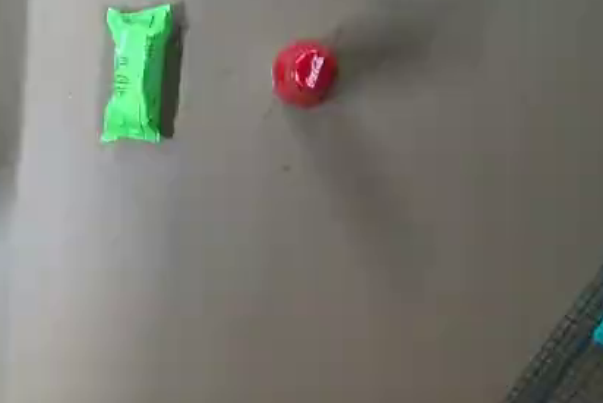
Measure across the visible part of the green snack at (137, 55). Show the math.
Real span ≈ 11.6 cm
Opposite edges: (134, 138), (140, 11)
Span in pixels = √((140 − 134)² + (138 − 11)²) = 127 px
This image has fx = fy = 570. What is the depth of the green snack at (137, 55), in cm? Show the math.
Depth = focal length × real span ÷ span in pixels = 570 × 11.6 ÷ 127 = 52.1 cm
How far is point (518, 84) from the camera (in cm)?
52.5
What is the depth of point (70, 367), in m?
0.616
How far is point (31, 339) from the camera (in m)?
0.612
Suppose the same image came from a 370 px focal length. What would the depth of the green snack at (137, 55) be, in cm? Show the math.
Depth = focal length × real span ÷ span in pixels = 370 × 11.6 ÷ 127 = 33.8 cm
